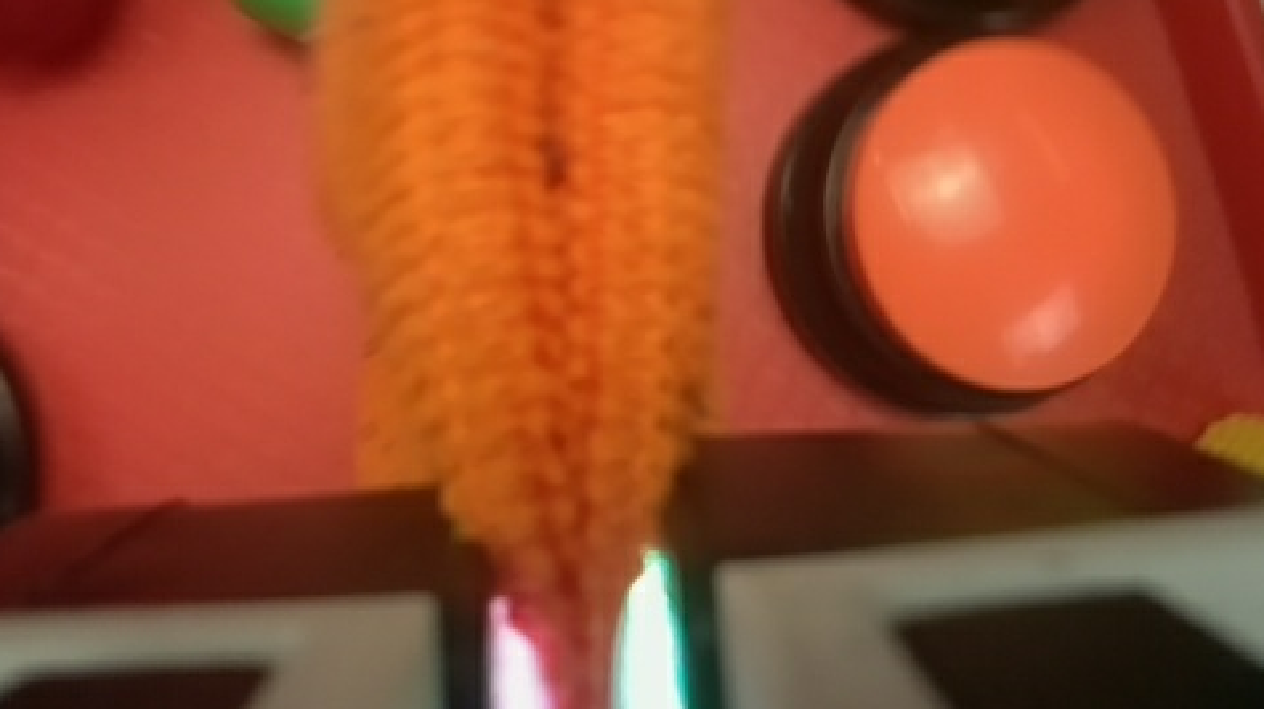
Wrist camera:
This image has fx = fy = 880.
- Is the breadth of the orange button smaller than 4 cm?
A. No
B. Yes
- A. No
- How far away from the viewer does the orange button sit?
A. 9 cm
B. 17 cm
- B. 17 cm
